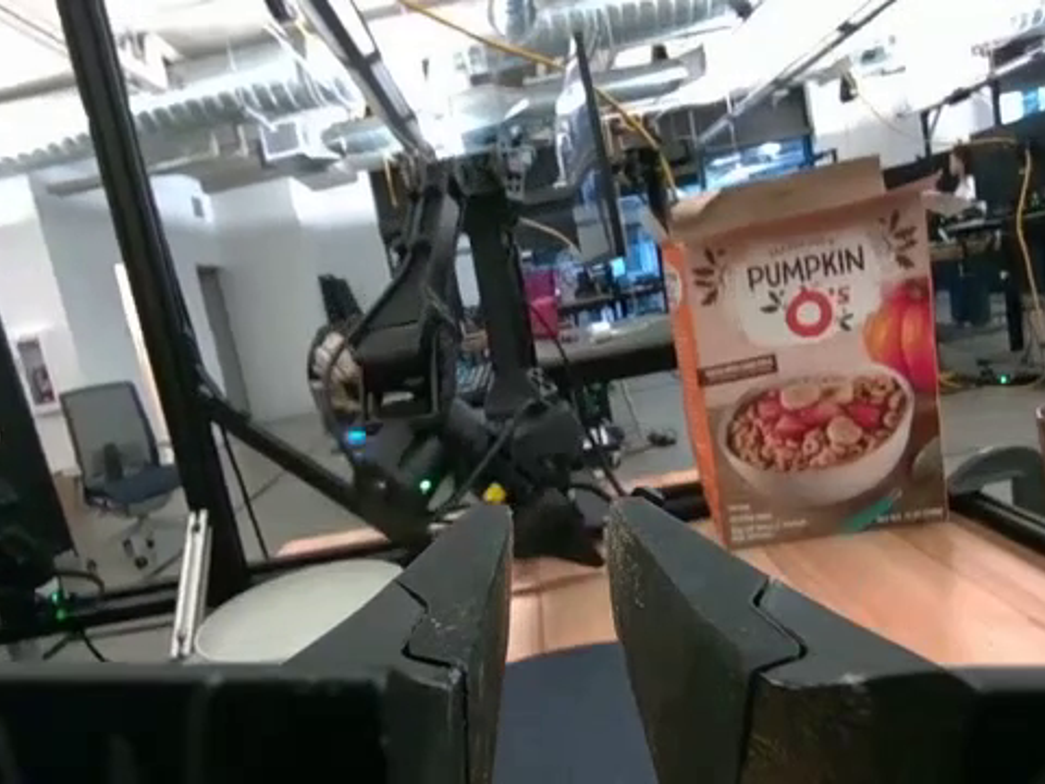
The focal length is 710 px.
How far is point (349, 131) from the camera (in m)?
5.195
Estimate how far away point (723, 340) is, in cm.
61.3
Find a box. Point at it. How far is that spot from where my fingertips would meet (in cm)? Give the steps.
Where the fingertips would meet: pixel (568, 516), depth: about 10.9 cm
Box: pixel (804, 371), depth: about 61.1 cm
Forward = object depth - fingertip depth = 61.1 - 10.9 = 50.2 cm
Right of the fingertips: about 25.5 cm
Down from the fingertips: about -4.0 cm
Total distance = sqrt(forward^2 + right^2 + down^2) = sqrt(50.2^2 + 25.5^2 + (-4.0)^2) = 56.4 cm
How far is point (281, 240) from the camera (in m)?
5.211
